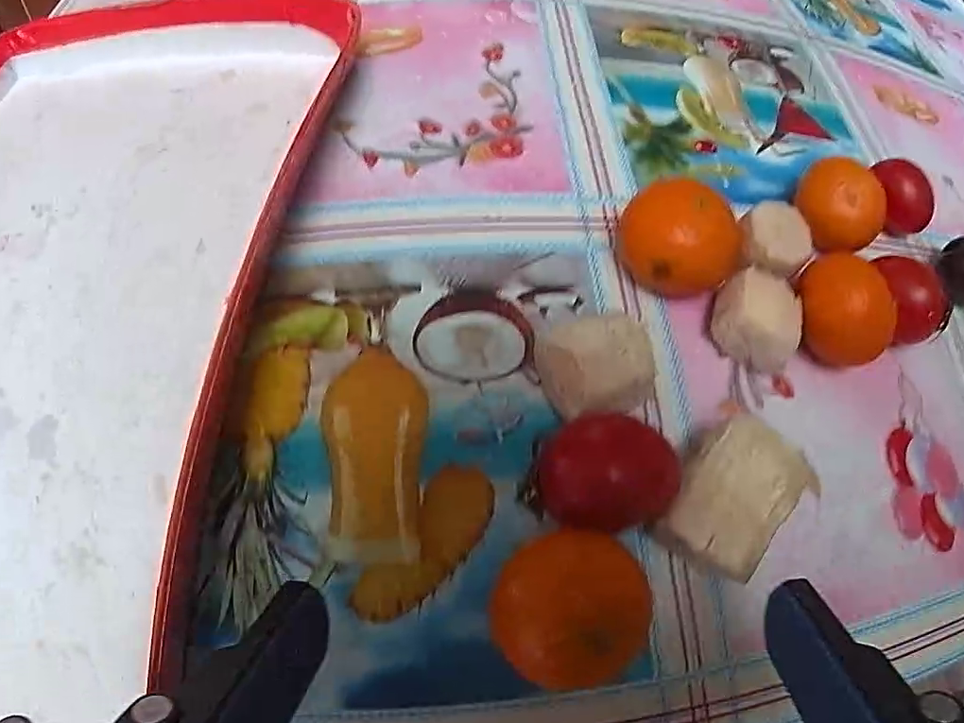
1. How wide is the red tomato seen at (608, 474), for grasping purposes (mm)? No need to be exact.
33 millimetres
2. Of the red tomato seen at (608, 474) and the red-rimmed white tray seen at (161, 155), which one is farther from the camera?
the red-rimmed white tray
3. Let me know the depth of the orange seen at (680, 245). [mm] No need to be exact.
153 millimetres
